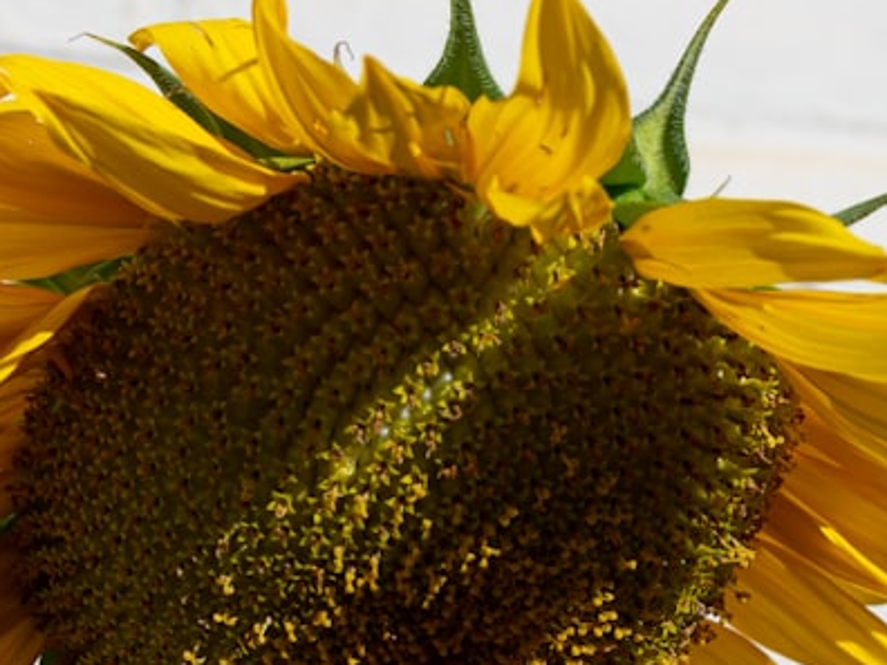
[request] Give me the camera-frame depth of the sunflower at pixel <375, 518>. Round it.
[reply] 19 inches
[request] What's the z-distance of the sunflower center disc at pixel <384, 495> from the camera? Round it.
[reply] 19 inches
